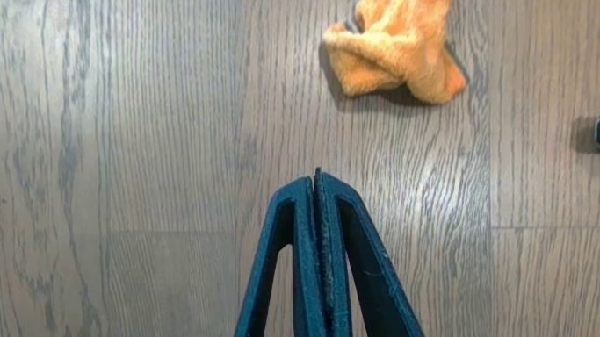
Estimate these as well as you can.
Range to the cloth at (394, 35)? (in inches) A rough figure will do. About 20 in.
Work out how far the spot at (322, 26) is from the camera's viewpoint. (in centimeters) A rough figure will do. About 58 cm.
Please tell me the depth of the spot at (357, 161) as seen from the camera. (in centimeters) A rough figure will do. About 56 cm.
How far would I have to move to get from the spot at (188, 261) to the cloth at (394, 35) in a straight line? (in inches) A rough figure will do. About 11 in.
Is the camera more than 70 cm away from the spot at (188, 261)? No.
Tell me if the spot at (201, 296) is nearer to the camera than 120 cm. Yes.
